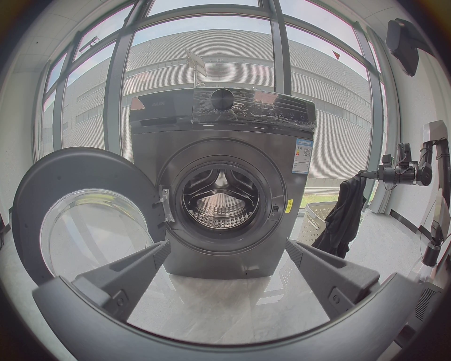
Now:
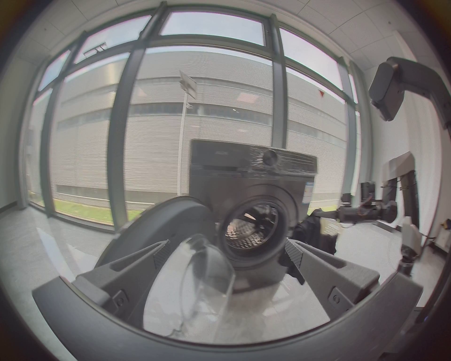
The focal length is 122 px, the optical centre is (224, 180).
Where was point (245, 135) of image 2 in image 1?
hidden
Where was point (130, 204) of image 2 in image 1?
hidden
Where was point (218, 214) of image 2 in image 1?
[166, 179]
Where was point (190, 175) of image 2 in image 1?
[133, 134]
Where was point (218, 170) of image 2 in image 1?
[157, 124]
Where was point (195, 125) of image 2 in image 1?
hidden
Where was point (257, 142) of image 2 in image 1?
hidden
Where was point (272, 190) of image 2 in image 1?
[234, 148]
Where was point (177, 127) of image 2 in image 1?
hidden
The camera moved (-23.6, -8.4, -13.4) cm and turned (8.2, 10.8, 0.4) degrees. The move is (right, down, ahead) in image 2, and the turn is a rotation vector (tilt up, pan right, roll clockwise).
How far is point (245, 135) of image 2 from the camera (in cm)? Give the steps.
In image 1: hidden, so can't triangulate
Estimated depth ≈ 106.5 cm
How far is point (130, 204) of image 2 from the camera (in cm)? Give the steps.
In image 1: hidden, so can't triangulate
Estimated depth ≈ 98.2 cm
